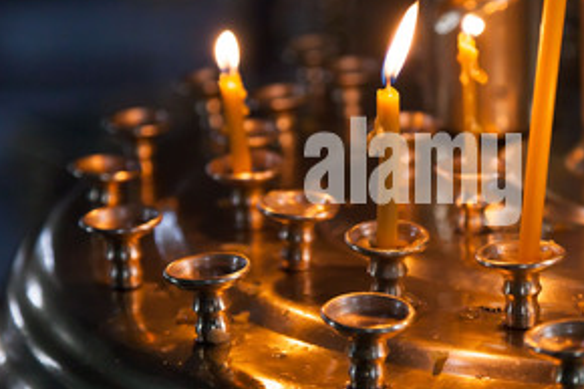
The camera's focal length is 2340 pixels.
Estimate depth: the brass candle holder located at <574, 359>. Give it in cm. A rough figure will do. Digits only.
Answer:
74
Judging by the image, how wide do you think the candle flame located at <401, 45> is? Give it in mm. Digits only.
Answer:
7
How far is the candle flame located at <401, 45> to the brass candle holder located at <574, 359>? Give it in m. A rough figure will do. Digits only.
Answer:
0.15
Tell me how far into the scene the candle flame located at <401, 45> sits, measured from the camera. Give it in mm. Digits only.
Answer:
839
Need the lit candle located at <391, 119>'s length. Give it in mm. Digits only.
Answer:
88
